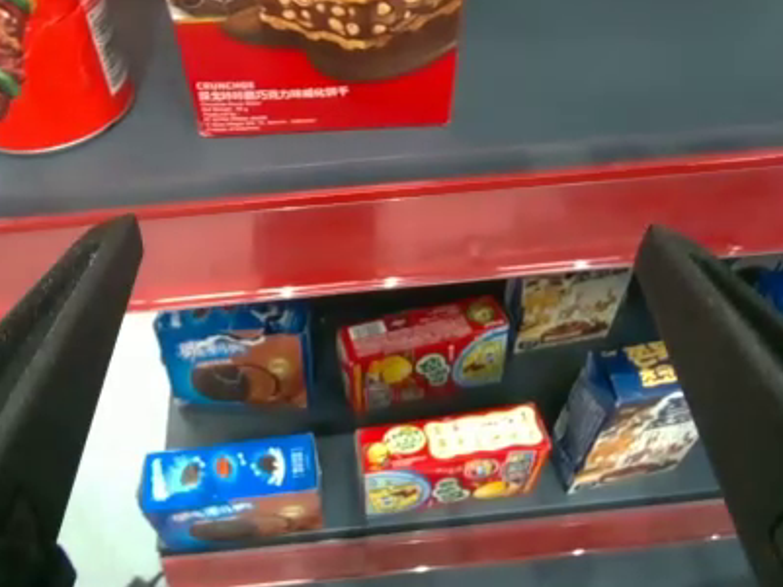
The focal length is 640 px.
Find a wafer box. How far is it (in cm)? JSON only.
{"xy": [313, 0], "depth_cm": 20.1}
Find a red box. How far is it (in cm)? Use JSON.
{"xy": [436, 463], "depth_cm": 48.2}
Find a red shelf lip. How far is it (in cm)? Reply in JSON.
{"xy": [631, 527], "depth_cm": 53.7}
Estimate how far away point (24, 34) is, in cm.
21.2
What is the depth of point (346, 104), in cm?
23.1
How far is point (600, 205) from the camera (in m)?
0.228
